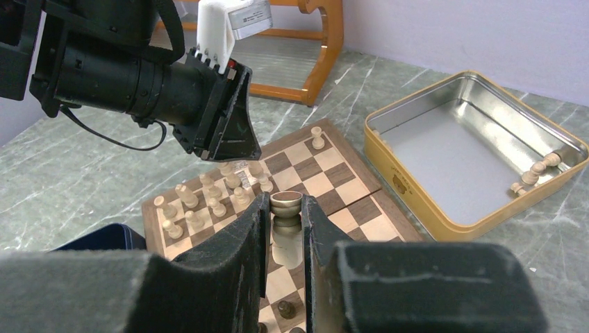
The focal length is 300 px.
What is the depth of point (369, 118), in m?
0.40
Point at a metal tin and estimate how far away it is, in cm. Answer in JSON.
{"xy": [457, 139], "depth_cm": 41.7}
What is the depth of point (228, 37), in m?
0.26
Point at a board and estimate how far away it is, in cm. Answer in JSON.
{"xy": [326, 173], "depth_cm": 38.9}
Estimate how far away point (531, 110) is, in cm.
36.6
